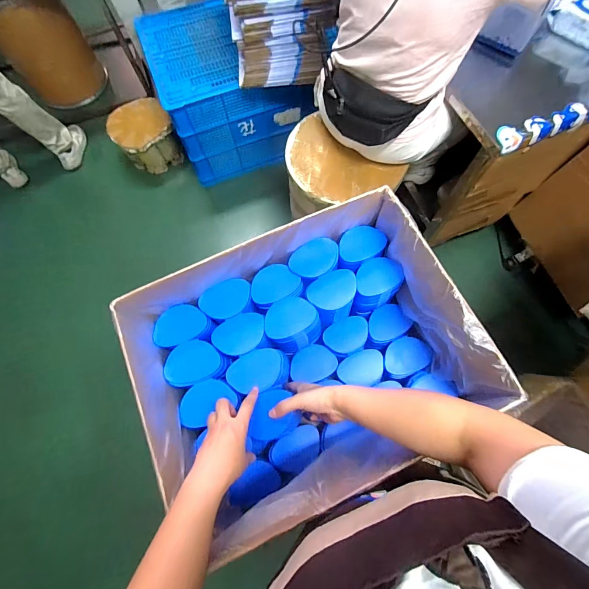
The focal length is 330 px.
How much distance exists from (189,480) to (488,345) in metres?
0.434

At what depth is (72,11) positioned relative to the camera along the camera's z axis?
1.589 meters

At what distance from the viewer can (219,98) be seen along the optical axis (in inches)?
50.95

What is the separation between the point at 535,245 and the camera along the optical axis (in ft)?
4.434

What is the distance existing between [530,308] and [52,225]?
7.831 ft

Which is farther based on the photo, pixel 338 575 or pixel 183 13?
pixel 183 13

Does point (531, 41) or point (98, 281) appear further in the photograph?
point (98, 281)

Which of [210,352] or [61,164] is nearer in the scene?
[210,352]

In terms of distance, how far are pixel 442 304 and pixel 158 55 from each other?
1467 millimetres

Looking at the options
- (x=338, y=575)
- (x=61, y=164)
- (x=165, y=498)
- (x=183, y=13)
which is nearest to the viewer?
(x=338, y=575)

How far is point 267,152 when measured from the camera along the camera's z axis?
1.593 metres

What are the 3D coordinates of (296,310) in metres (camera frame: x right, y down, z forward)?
(0.005, 0.028, 0.604)

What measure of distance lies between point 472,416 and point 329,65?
0.902m

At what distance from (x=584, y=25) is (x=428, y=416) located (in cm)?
121.2

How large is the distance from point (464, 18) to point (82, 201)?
1870mm

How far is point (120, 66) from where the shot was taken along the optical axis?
73.16 inches

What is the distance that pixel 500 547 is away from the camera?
0.220 metres

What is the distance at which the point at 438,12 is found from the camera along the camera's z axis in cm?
64.8

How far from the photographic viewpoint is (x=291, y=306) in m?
0.603

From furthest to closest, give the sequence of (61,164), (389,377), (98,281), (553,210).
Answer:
(98,281) > (61,164) > (553,210) > (389,377)

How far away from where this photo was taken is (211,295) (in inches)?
24.29

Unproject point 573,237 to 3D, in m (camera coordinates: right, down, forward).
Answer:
(1.056, -0.216, 1.203)

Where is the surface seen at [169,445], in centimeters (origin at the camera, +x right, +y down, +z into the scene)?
(-17.5, 21.1, 48.1)
